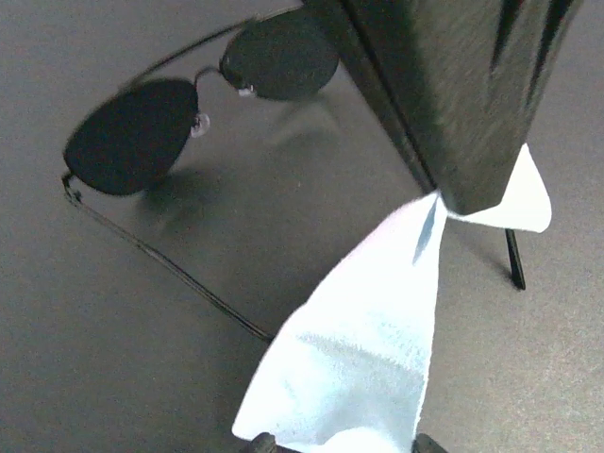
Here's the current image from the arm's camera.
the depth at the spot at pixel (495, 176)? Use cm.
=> 7.0 centimeters.
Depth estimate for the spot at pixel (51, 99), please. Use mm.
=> 240 millimeters.
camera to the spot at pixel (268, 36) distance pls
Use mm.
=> 178 millimeters.
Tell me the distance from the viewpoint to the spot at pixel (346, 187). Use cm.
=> 20.1 centimeters.
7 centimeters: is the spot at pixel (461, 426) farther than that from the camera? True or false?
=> True.
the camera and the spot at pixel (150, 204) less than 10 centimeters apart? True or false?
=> False.
